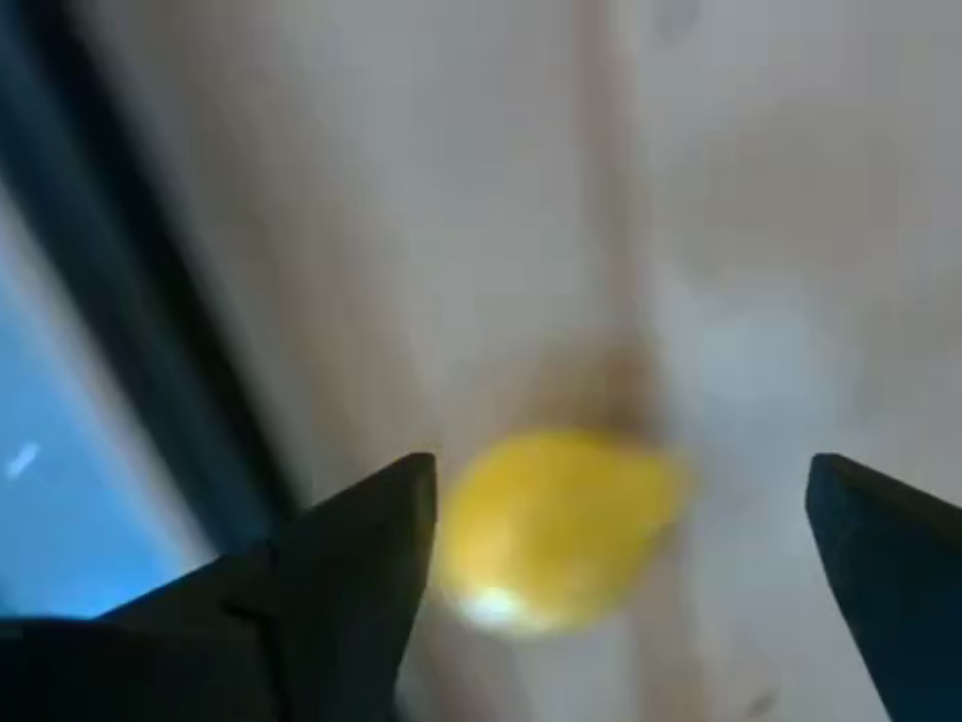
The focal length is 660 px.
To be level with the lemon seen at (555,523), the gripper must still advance 3.5 cm.
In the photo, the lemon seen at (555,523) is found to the left of the gripper.
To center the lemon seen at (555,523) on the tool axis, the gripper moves 1.6 cm left and 2.9 cm down.
